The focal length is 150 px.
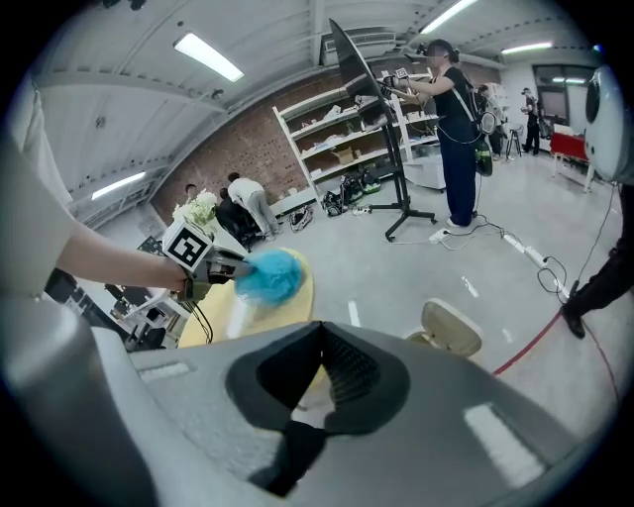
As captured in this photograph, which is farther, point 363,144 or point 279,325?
point 363,144

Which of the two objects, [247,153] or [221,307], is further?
[247,153]

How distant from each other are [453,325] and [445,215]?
5.208 feet

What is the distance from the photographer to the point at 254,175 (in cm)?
300.5

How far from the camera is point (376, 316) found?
3.059ft

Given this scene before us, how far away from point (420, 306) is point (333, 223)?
5.389 feet

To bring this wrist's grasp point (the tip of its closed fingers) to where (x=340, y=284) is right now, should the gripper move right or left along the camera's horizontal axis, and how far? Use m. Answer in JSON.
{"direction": "right", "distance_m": 0.173}

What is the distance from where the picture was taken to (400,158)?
45.29 inches

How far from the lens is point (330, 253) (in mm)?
1683

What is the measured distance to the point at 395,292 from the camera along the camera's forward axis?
1002mm

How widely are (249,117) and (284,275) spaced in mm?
3667

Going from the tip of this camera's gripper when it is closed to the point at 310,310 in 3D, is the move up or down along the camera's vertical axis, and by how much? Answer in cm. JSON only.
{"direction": "down", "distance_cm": 8.0}

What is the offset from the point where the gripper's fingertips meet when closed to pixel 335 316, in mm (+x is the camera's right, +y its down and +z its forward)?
(112, 444, 955)

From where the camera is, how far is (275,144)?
2.68m

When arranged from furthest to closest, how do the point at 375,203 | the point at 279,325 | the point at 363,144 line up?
the point at 363,144 > the point at 375,203 > the point at 279,325

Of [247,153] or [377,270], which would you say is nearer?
[377,270]

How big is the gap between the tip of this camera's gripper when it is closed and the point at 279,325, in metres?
0.25

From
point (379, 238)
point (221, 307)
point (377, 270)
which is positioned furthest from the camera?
point (379, 238)

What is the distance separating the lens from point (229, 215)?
2.54 meters

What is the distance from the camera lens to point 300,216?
2623 mm

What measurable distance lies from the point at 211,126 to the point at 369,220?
12.386 ft

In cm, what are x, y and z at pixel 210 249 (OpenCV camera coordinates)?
(-21.1, -0.1, 24.8)

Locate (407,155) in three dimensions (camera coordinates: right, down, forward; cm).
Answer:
(164.0, -178.6, 235.1)

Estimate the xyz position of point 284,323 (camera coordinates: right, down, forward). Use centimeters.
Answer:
(-8.1, 16.4, 31.1)

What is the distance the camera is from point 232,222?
2.63 meters

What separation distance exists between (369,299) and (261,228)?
219.8 centimetres

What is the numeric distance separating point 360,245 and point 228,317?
1396 millimetres
